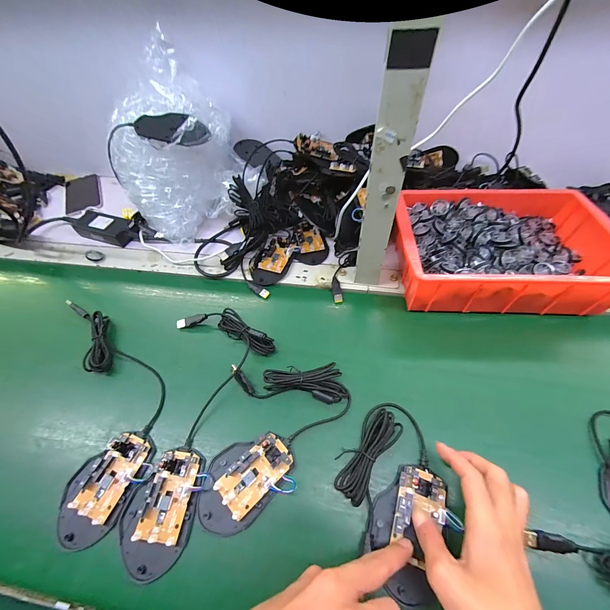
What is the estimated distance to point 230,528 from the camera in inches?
11.15

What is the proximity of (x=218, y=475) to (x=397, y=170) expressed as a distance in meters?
0.387

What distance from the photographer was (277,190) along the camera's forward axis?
0.526 meters

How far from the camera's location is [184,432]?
34.1 cm

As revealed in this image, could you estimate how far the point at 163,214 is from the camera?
0.511 meters

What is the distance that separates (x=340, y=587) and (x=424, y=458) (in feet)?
0.513

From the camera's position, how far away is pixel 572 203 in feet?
1.469

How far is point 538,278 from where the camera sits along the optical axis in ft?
1.153

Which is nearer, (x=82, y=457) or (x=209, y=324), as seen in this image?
(x=82, y=457)

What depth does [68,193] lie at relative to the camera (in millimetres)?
650

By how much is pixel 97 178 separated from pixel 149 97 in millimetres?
346

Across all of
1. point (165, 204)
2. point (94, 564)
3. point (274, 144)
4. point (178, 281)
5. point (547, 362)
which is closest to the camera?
point (94, 564)

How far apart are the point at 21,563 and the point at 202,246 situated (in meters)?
0.448

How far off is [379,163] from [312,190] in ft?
0.963

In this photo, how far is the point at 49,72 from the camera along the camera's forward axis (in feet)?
1.970

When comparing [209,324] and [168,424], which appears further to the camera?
[209,324]

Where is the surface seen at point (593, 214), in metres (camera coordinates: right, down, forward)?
(0.431, -0.135, 0.417)

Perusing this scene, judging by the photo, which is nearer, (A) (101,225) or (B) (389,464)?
(B) (389,464)

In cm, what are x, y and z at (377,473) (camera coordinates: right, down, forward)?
(8.0, 18.7, 30.8)

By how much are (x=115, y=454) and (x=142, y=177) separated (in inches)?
16.37

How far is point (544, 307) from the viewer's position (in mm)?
393

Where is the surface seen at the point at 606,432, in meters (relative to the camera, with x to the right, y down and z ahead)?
(0.340, 0.143, 0.315)

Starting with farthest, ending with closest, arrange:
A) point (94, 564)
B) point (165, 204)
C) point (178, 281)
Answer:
point (178, 281) > point (165, 204) > point (94, 564)
